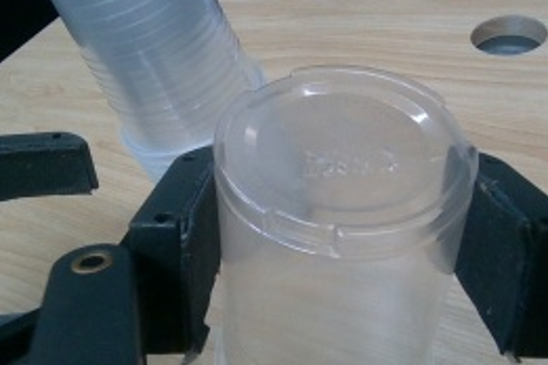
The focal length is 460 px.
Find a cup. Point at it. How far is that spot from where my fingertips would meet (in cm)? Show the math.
Where the fingertips would meet: pixel (325, 187), depth ≈ 11.2 cm
Cup: pixel (347, 160), depth ≈ 8.8 cm
Forward = object depth - fingertip depth = 8.8 - 11.2 = -2.4 cm
Right of the fingertips ≈ 0.2 cm
Down from the fingertips ≈ -0.7 cm
Total distance = sqrt(forward^2 + right^2 + down^2) = sqrt((-2.4)^2 + 0.2^2 + (-0.7)^2) = 2.5 cm
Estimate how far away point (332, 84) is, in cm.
10.7
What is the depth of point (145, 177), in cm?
32.8
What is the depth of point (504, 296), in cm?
7.8
